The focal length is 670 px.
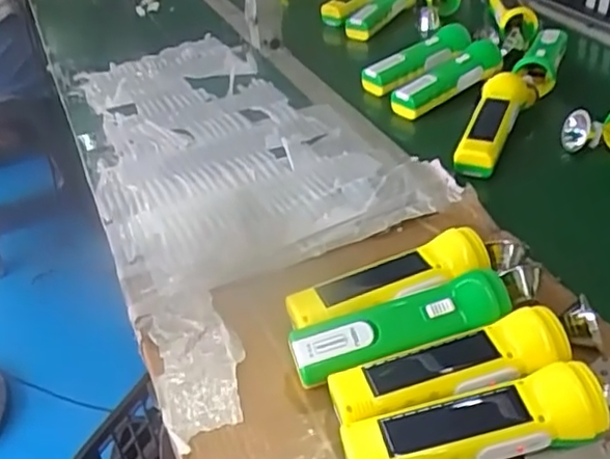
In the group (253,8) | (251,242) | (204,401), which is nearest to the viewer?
(204,401)

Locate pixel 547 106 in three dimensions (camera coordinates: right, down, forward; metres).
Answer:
(0.305, -0.155, 0.848)

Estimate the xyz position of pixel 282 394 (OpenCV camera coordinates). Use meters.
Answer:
(-0.016, 0.120, 0.485)

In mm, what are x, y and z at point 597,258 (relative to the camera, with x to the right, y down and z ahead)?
(343, 34, 787)

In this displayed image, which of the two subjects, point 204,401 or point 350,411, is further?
point 204,401

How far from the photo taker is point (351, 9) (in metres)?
1.055

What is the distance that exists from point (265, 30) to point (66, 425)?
3.046ft

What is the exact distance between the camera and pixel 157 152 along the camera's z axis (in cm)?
79.3

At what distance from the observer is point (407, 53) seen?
2.995 ft

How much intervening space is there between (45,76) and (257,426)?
119.0 cm

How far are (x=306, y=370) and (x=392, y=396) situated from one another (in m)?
0.066

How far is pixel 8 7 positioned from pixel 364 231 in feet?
4.076

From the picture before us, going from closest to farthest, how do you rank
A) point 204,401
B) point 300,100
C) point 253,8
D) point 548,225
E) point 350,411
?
point 350,411 → point 204,401 → point 548,225 → point 300,100 → point 253,8

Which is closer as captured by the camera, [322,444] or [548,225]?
[322,444]

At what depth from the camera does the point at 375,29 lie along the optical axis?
41.96 inches

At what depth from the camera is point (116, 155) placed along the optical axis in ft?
2.555

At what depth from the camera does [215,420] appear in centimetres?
46.8

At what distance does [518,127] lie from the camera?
83.7 cm

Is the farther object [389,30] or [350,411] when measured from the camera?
[389,30]

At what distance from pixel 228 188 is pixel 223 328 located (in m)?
0.235

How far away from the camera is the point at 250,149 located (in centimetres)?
78.3

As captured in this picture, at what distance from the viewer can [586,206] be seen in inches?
30.25

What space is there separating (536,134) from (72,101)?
2.097 ft
